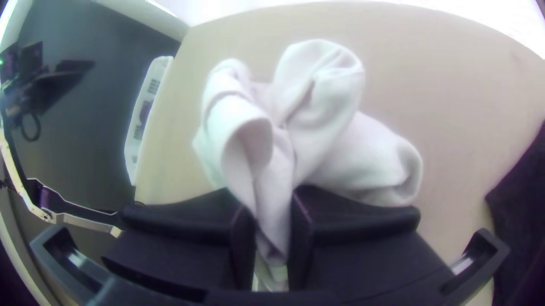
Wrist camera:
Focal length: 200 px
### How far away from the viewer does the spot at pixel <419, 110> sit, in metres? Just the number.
0.174

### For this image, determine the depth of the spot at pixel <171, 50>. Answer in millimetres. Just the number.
1350

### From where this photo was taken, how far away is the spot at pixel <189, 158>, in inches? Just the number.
15.9

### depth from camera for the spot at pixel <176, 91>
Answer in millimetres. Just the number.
533

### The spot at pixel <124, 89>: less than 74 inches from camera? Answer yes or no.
yes

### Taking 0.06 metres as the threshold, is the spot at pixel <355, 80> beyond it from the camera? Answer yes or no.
yes

